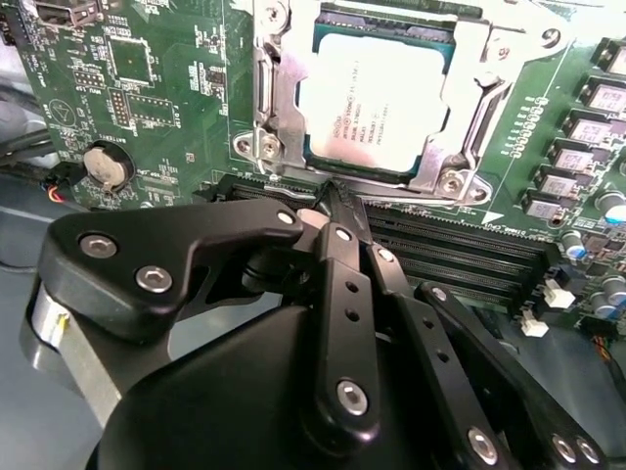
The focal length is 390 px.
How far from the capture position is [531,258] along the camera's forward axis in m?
0.160

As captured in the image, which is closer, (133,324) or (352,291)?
(133,324)

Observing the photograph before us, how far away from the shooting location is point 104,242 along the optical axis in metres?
0.076

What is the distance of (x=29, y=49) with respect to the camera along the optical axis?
0.504ft

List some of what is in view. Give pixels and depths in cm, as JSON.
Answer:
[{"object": "motherboard", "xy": [166, 128], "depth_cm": 16.3}, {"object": "cpu", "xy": [377, 104], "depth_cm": 12.8}]

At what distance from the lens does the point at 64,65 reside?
15.5cm

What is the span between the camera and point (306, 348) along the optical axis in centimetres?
8.0

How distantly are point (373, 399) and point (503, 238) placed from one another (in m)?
0.118

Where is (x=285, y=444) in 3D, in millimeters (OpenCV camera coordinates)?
(-4, 34, 61)

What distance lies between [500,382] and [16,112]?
247mm

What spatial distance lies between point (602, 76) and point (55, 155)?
9.57 inches

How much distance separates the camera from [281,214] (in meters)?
0.118

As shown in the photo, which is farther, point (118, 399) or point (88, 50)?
point (88, 50)

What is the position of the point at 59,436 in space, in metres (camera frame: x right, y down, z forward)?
(-0.087, 0.071, 0.132)

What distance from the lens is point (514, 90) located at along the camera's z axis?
0.123 metres

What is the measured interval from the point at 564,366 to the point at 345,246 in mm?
128

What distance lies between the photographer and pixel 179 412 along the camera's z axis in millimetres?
58

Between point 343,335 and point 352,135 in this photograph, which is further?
point 352,135
